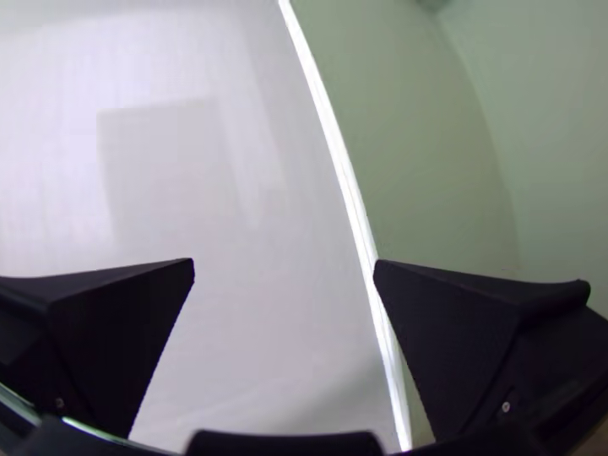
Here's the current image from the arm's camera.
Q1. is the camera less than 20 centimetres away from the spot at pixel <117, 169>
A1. no

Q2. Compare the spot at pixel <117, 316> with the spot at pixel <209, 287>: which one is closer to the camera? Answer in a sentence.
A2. Depth-wise, of the spot at pixel <117, 316> and the spot at pixel <209, 287>, the nearer is the spot at pixel <117, 316>.

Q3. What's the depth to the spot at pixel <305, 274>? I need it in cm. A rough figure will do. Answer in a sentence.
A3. Looking through the camera, the spot at pixel <305, 274> is about 49 centimetres away.

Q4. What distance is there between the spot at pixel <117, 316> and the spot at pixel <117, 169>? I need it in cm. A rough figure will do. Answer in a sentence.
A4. The spot at pixel <117, 316> and the spot at pixel <117, 169> sit about 39 centimetres from each other.

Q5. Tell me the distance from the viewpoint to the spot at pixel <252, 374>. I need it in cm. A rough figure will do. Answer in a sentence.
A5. From where the picture was taken, the spot at pixel <252, 374> is about 42 centimetres away.

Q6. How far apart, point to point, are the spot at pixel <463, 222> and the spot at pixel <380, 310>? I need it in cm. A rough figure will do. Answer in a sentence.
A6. Measured in 3D, the distance from the spot at pixel <463, 222> to the spot at pixel <380, 310> is 44 centimetres.

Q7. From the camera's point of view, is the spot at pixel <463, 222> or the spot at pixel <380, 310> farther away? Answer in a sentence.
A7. For the spot at pixel <380, 310> versus the spot at pixel <463, 222>, the deeper object is the spot at pixel <463, 222>.

